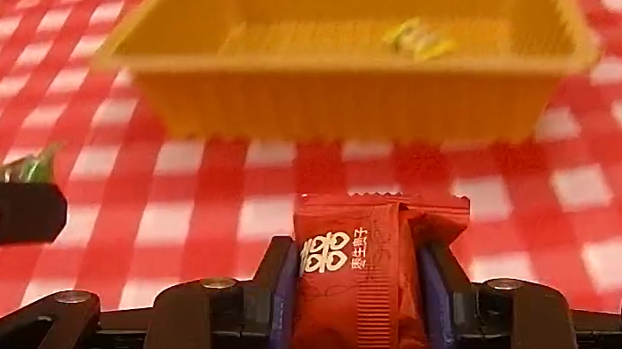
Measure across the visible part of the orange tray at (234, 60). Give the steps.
Actual size ~ 27.3 cm
Opposite edges: (104, 42), (590, 33)
Size in pixels = sqrt((590 - 104)**2 + (42 - 33)**2) = 486 px
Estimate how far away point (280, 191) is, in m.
0.35
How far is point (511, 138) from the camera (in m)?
0.37
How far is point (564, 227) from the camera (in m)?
0.31
